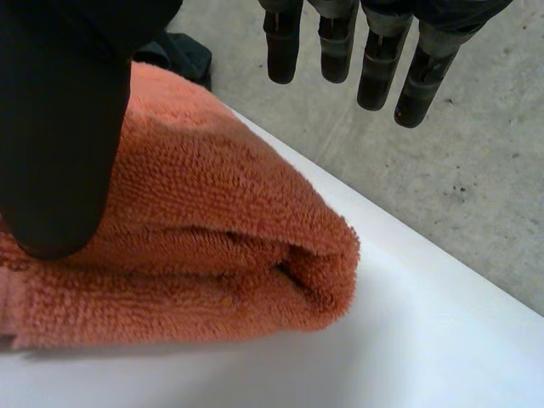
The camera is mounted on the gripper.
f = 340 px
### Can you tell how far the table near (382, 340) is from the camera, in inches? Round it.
around 7in

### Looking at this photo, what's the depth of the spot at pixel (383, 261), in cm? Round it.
around 28cm

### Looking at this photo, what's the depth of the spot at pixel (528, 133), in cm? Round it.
around 38cm

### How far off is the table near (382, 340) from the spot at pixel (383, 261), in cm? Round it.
around 12cm

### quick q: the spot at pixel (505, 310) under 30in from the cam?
yes

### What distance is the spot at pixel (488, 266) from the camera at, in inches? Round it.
around 16in

